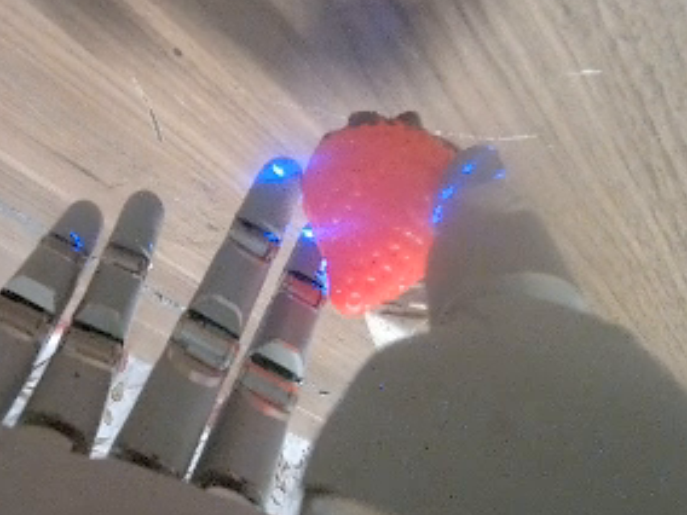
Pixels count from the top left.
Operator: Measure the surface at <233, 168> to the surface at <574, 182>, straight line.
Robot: roughly 12.4 centimetres
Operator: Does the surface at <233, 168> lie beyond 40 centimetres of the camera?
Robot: no
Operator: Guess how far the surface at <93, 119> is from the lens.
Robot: It's roughly 22.7 centimetres from the lens.
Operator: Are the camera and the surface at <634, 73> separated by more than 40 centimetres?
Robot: no
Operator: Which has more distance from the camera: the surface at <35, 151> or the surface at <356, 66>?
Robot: The surface at <35, 151>, I'd say.
